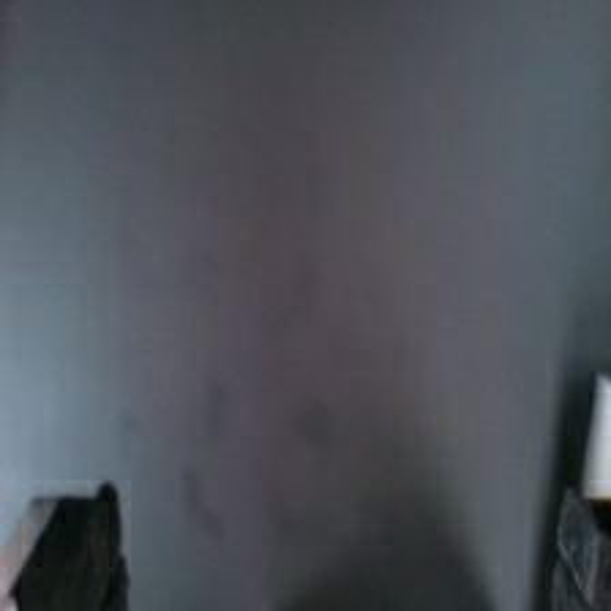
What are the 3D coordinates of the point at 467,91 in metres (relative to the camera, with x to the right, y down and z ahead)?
(0.061, -0.046, 0.168)

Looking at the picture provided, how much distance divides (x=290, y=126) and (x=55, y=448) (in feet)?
0.419

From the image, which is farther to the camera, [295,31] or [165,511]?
[165,511]

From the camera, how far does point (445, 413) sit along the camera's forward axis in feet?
0.620

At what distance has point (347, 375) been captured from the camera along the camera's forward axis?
185mm

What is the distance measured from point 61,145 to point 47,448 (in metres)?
0.074

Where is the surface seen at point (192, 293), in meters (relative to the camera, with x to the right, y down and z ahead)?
(-0.048, -0.002, 0.178)

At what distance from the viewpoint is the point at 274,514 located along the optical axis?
0.639 ft

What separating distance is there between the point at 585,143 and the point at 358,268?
0.308 feet

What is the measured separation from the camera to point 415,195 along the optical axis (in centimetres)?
17.4

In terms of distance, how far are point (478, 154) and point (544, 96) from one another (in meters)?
0.027

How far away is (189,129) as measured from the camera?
168mm

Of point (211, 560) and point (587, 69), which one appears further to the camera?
point (211, 560)

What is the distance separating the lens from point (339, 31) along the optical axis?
0.535 ft

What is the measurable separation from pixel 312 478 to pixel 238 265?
0.207 feet

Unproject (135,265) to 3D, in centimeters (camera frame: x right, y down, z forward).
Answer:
(-7.1, -0.8, 17.5)

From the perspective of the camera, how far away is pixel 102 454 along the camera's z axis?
7.40 inches

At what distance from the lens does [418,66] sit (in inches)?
6.53

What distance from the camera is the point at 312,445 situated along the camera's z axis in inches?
7.47
